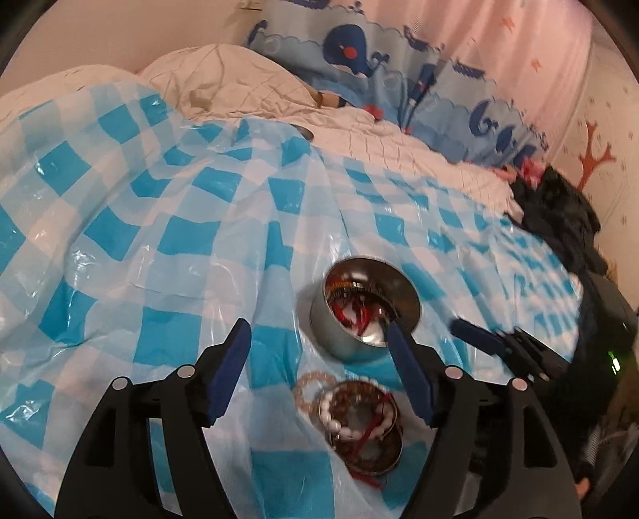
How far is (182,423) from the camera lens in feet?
0.163

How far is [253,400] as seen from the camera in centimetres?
15.9

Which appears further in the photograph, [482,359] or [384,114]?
[384,114]

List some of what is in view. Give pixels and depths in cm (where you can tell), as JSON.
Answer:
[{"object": "checked sheet", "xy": [160, 224], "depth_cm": 20.5}, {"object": "white duvet", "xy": [240, 84], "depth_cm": 62.0}, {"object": "pale pink bead bracelet", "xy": [308, 389]}, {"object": "round metal tin", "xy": [362, 308], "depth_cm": 24.3}, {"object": "shallow metal lid", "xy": [368, 439], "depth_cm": 14.7}]

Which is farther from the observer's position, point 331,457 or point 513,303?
point 513,303

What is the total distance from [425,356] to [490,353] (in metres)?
0.131

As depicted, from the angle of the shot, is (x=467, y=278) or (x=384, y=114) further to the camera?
(x=384, y=114)

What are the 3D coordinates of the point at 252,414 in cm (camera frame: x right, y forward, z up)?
(-4.6, 14.5, -10.9)

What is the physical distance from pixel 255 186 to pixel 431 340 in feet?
0.930

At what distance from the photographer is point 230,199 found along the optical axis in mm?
280

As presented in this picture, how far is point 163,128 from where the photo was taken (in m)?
0.305

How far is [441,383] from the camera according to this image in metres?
0.069

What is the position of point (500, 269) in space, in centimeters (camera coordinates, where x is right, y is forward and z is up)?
(33.2, 35.8, -1.8)

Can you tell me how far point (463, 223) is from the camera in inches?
19.59

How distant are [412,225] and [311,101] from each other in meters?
0.685

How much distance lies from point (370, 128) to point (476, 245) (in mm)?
587

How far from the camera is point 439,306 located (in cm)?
27.2

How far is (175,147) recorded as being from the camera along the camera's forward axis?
0.352m
